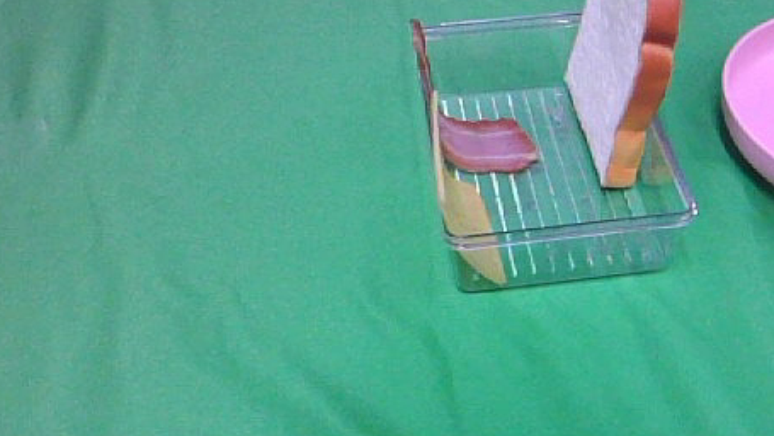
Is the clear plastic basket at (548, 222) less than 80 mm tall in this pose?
yep

